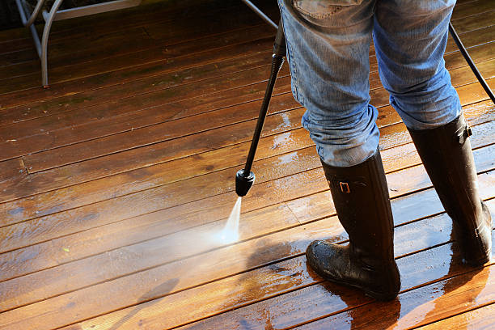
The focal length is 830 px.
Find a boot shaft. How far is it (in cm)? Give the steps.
Position in the image: (364, 208)
Edges: (353, 166), (378, 264)
Span in the image = sqrt((378 - 353)^2 + (264 - 166)^2) = 101 px
True span: about 25.0 cm
Depth = focal length * true span / span in the image = 830 * 25.0 / 101 = 205.4 cm
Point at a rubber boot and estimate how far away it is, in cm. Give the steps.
Position in the image: (458, 186)
Edges: (437, 128), (482, 264)
Span in the image = sqrt((482 - 437)^2 + (264 - 128)^2) = 143 px
True span: about 36.7 cm
Depth = focal length * true span / span in the image = 830 * 36.7 / 143 = 213.0 cm
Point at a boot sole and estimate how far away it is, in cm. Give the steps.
Position in the image: (353, 285)
Edges: (307, 263), (392, 299)
Span in the image = sqrt((392 - 307)^2 + (299 - 263)^2) = 92 px
True span: about 24.3 cm
Depth = focal length * true span / span in the image = 830 * 24.3 / 92 = 219.2 cm
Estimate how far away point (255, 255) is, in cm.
240.6
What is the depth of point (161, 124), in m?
3.17
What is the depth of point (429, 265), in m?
2.29
